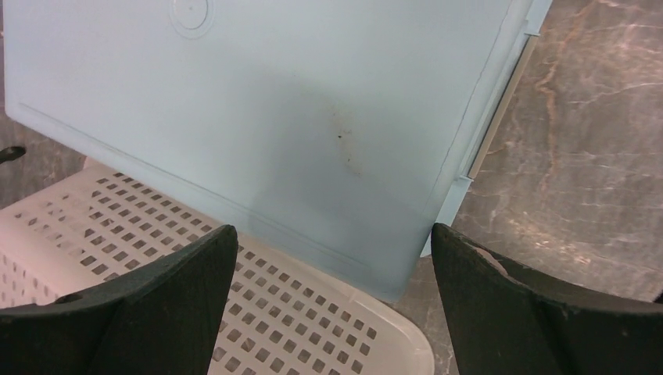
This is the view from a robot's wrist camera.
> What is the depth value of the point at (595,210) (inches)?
7.4 in
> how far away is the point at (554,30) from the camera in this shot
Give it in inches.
7.0 in
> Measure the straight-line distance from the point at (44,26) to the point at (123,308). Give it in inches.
7.0 in
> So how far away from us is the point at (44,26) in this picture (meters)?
0.168 m
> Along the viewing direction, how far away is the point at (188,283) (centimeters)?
9.9 cm
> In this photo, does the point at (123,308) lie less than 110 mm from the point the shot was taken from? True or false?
True
